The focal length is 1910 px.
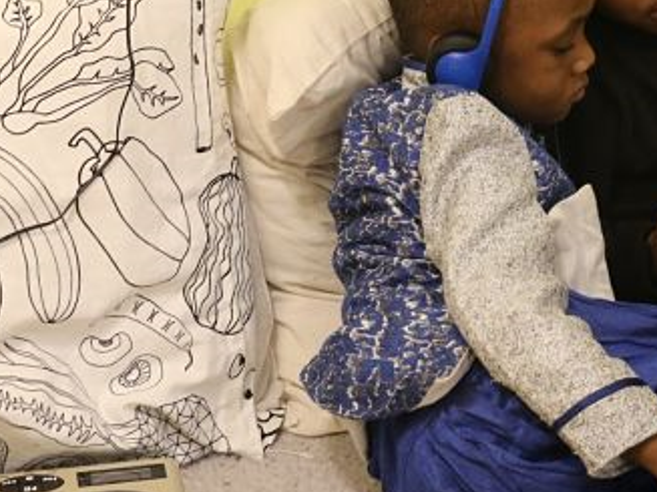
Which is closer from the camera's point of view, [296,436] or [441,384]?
[441,384]

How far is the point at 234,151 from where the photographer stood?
1746 mm

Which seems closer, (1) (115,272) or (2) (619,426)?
(2) (619,426)

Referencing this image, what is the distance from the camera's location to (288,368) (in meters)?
1.81

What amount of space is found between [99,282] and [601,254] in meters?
0.43

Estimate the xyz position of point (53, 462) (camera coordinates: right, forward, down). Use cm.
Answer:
(-24, 170, 19)

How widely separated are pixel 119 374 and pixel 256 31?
328mm

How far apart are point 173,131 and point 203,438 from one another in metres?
0.28

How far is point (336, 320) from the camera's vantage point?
1810 millimetres

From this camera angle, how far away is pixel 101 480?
1625 millimetres

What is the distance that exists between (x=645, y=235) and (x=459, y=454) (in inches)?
10.8

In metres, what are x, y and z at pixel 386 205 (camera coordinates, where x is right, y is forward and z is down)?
(0.05, 1.57, -0.03)

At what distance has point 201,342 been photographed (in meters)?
1.73

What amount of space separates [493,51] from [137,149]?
34 cm

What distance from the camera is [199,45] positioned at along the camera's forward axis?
1689 millimetres

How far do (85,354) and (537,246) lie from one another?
1.43 feet

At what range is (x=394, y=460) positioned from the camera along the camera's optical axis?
5.22ft

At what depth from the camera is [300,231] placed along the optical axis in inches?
70.5

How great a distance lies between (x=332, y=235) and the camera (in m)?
1.79

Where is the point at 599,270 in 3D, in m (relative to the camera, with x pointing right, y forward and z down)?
(0.23, 1.59, 0.02)

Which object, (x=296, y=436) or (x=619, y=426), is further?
(x=296, y=436)
